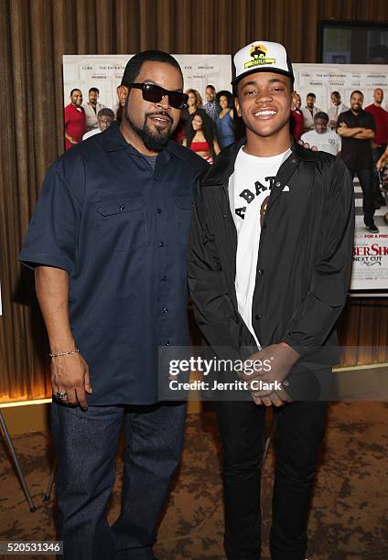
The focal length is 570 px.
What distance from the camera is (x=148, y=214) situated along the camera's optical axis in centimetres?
199

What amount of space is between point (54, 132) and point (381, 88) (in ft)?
6.18

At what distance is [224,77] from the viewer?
310 centimetres

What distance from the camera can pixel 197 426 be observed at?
11.9 feet

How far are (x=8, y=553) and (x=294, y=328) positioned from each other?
154cm

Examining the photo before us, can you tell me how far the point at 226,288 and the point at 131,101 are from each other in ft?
2.42

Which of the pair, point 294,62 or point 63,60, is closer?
point 63,60

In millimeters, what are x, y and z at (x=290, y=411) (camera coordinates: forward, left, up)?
(2012, -340, -463)

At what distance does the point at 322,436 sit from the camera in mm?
2025

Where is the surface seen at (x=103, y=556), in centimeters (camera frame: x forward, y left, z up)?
(211, 33, -102)

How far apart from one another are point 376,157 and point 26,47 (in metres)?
2.05

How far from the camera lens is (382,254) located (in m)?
3.33

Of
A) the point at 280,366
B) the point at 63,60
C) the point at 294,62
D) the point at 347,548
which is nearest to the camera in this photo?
the point at 280,366

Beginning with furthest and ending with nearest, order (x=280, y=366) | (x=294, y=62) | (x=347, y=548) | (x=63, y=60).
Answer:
1. (x=294, y=62)
2. (x=63, y=60)
3. (x=347, y=548)
4. (x=280, y=366)

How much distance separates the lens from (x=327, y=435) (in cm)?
348

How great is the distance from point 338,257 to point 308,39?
2.17m

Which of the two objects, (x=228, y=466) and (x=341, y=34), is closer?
(x=228, y=466)

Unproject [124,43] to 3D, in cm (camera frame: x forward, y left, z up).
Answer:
(325, 39, 135)

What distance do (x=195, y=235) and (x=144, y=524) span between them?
116 centimetres

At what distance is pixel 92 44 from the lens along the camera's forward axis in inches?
127

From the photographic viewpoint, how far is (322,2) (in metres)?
3.56

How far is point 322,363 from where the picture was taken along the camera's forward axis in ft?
6.66
